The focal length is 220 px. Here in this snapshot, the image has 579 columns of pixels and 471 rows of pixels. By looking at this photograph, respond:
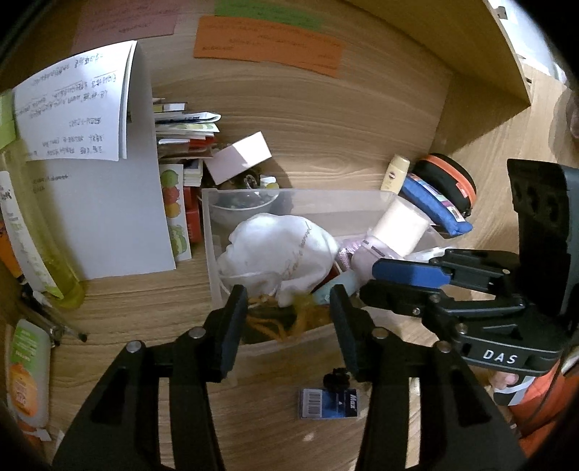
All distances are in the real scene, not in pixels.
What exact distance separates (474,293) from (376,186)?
0.984 feet

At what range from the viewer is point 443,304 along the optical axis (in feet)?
0.295

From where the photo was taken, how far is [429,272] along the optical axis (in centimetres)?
13.1

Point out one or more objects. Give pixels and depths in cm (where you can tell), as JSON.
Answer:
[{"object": "tasselled charm", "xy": [300, 321], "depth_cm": 13.6}, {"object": "clear bin", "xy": [326, 203]}]

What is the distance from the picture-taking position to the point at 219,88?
8.99 inches

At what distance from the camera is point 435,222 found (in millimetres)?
358

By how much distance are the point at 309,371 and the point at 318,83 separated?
353mm

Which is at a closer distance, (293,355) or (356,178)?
(293,355)

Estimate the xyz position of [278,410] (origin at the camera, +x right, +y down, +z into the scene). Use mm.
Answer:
(-8, 133, 128)

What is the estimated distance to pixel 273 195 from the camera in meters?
0.235

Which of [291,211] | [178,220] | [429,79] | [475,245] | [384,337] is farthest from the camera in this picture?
[475,245]

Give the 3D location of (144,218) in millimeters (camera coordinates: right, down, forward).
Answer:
(-129, -14, 169)

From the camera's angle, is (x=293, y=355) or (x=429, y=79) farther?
(x=429, y=79)

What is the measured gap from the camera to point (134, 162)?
0.135m

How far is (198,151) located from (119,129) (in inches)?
3.98

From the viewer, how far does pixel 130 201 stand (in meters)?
0.153

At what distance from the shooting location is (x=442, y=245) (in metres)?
0.218

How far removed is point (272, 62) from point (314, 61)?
63mm
